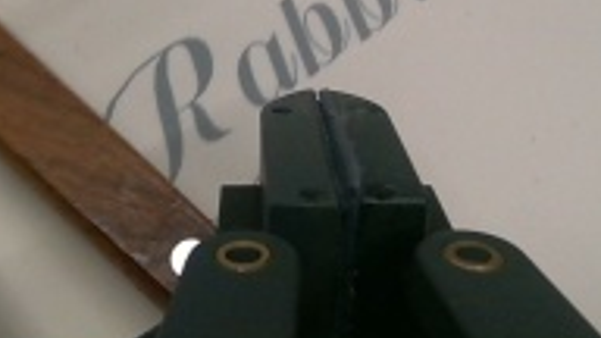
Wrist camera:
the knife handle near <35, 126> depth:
10.8 centimeters.
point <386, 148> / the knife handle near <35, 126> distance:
5.8 centimeters.
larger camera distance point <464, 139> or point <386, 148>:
Point <464, 139>.
